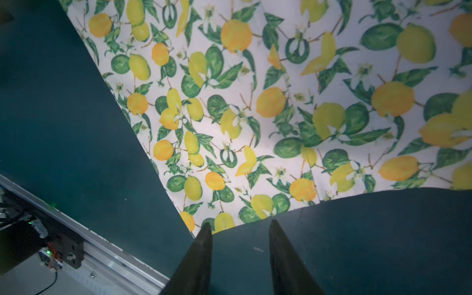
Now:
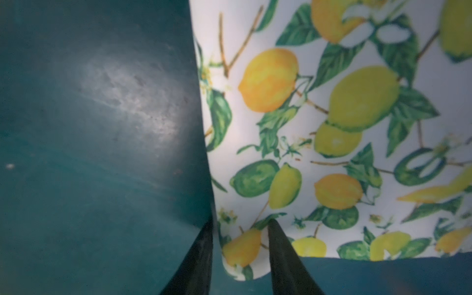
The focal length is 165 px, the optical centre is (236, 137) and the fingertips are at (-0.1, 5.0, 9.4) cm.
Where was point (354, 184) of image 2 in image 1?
[217, 175]
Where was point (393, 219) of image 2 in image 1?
[245, 187]
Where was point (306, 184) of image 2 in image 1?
[202, 182]
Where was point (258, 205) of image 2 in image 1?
[181, 196]
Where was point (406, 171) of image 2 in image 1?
[226, 161]
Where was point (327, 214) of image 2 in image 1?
[219, 194]
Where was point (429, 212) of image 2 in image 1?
[255, 177]
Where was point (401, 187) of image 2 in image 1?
[231, 169]
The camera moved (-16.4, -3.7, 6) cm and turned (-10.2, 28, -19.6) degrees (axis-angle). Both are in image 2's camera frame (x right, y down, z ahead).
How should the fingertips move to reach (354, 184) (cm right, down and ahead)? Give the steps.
Match in image 1: (217, 175)
Lens distortion: small
Without the rotation = (217, 175) rotated by (10.2, -28, 19.6) degrees = (116, 124)
Disparity in x = 116 - 354 = -238 px
Pixels from centre = 116 - 236 = -120 px
Depth = (focal length × move right - pixels from centre × move ahead) / disparity = (165 × (-16.4) - (-120) × 6) / (-238) = (-2706 - (-720)) / (-238) = -1986 / (-238) = 8.3 cm
Right of the camera = (x - centre x) × depth / focal length = (354 - 236) × 8.3 / 165 = 5.9 cm
Down from the camera = (y - centre y) × depth / focal length = (184 - 137) × 8.3 / 165 = 2.4 cm
Offset = (right, down, depth) - fingertips = (5.9, 2.4, 8.3) - (-0.1, 5.0, 9.4) = (6.0, -2.6, -1.1) cm
Between the fingers? no
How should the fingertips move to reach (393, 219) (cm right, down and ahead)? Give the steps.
Match in image 1: (245, 187)
Lens distortion: small
Without the rotation = (245, 187) rotated by (10.2, -28, 19.6) degrees = (148, 146)
Disparity in x = 148 - 393 = -245 px
Pixels from centre = 148 - 236 = -88 px
Depth = (focal length × move right - pixels from centre × move ahead) / disparity = (165 × (-16.4) - (-88) × 6) / (-245) = (-2706 - (-528)) / (-245) = -2178 / (-245) = 8.9 cm
Right of the camera ≈ 8.5 cm
Down from the camera ≈ 4.2 cm
Offset = (right, down, depth) - fingertips = (8.5, 4.2, 8.9) - (-0.1, 5.0, 9.4) = (8.6, -0.8, -0.5) cm
Between the fingers? no
